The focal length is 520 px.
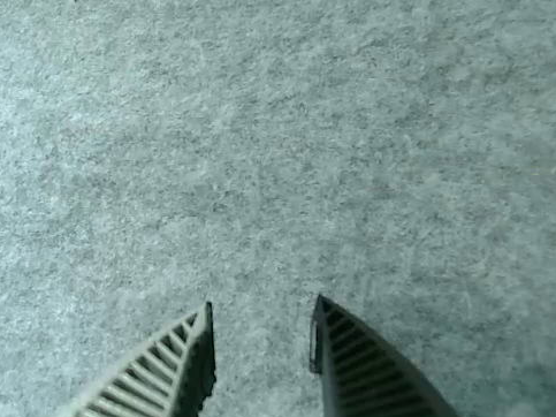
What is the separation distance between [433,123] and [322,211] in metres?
0.050

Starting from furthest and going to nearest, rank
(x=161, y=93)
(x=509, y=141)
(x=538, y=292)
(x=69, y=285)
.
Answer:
(x=161, y=93)
(x=69, y=285)
(x=509, y=141)
(x=538, y=292)

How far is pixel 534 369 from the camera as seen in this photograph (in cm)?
14.4

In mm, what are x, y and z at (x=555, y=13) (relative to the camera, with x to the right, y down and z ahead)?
(100, -70, 194)

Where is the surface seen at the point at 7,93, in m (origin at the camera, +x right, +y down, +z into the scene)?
(-0.140, -0.059, 0.272)

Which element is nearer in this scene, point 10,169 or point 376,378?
point 376,378

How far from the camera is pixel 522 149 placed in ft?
0.571

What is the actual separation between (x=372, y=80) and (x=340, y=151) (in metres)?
0.033

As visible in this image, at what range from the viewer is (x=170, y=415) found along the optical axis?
88 mm

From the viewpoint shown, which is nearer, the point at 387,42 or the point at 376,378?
the point at 376,378

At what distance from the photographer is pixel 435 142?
185 mm

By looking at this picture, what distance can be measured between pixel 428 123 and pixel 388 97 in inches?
0.78

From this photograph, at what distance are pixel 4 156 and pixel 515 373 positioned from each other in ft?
0.777

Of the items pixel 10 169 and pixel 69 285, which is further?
pixel 10 169

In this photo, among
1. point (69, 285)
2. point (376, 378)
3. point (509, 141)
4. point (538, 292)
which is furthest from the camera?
point (69, 285)

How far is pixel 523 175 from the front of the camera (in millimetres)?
170

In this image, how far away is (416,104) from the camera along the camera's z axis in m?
0.194

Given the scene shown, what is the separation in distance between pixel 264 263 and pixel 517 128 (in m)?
0.097

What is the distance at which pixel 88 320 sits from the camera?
0.643ft

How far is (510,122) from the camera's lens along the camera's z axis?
0.180m

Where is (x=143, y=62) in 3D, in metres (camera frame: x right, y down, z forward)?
(-0.064, -0.069, 0.250)

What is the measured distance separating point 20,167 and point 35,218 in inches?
1.27

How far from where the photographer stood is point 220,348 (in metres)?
0.175
